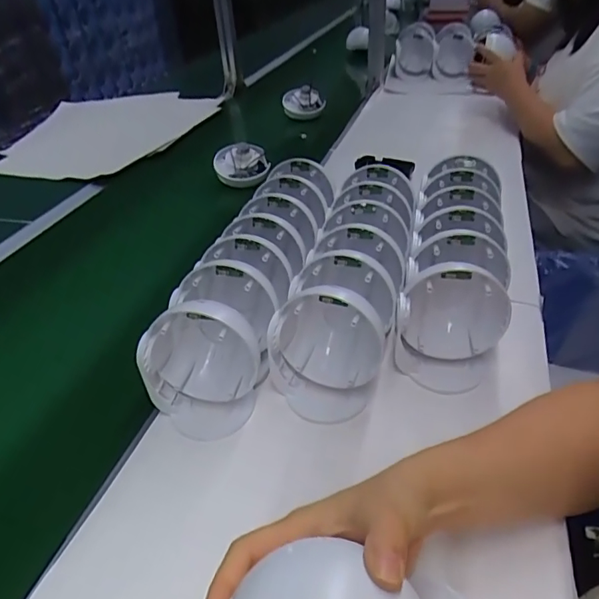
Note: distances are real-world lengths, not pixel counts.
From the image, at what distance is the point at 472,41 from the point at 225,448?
1029mm

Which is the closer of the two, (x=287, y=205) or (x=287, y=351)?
(x=287, y=351)

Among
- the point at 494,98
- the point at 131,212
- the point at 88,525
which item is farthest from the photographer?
the point at 131,212

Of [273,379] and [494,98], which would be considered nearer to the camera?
[273,379]

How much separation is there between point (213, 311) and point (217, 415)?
4.60 inches

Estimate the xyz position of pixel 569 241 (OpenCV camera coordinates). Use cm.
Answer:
(56.2, -12.0, 101.0)

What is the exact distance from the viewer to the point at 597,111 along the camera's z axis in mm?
785

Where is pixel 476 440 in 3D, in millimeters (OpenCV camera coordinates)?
(132, 105, 363)

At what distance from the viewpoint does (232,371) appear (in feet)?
1.644

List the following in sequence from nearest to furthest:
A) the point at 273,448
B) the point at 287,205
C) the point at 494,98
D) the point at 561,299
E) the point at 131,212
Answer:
the point at 273,448 < the point at 287,205 < the point at 561,299 < the point at 494,98 < the point at 131,212

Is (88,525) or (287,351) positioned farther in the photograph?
(287,351)

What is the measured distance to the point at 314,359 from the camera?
513 mm

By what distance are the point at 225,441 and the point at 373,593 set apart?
10.83 inches

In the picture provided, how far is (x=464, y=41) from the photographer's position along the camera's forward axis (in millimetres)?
1028

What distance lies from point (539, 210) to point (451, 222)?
51.2 centimetres

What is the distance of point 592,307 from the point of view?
2.954 ft

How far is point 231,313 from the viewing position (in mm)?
451

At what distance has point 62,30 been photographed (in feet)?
7.330

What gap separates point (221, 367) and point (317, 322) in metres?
0.109

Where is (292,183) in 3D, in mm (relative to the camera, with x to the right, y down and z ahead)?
(-9, -156, 650)

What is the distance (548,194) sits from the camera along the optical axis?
0.942 m

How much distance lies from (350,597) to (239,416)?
0.923ft

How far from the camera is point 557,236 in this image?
100.2cm
